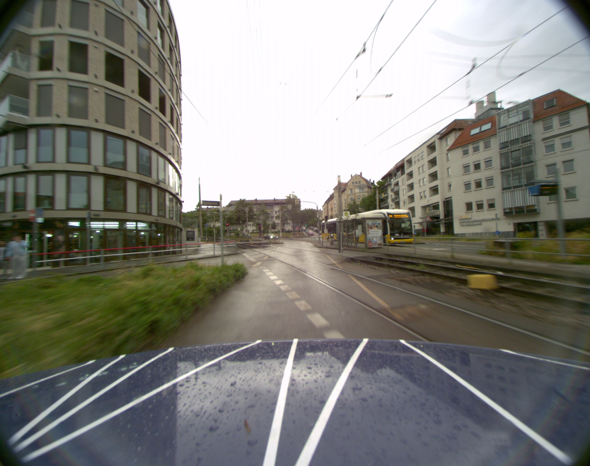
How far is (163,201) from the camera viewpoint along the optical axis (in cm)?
1738

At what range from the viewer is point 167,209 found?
58.4 feet

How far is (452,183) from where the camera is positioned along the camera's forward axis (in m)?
37.2

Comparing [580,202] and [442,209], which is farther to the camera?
[442,209]

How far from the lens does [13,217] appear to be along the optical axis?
1226cm

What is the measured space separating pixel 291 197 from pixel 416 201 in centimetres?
4027

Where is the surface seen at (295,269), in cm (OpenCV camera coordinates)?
(-2, 157, 948)

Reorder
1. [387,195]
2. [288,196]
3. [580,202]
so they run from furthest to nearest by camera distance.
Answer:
[288,196] > [387,195] > [580,202]

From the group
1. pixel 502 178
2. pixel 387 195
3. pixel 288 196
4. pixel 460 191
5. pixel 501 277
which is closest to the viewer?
pixel 501 277

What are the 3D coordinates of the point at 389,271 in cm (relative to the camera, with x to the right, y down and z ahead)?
(396, 153, 883)

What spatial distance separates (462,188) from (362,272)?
34863mm

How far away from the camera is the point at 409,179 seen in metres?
49.0

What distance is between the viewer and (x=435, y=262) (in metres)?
9.51

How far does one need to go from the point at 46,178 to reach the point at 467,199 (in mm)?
46701

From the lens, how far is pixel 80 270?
10722mm

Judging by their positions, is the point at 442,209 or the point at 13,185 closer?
the point at 13,185

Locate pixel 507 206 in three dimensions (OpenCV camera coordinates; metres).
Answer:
(28.05, -3.80, 27.56)

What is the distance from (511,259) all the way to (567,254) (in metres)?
1.54

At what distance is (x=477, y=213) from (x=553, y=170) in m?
10.2

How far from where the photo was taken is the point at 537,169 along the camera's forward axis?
2592cm

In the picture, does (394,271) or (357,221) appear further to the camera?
(357,221)

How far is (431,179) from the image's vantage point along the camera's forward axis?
41.7m

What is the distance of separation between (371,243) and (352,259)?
163 inches
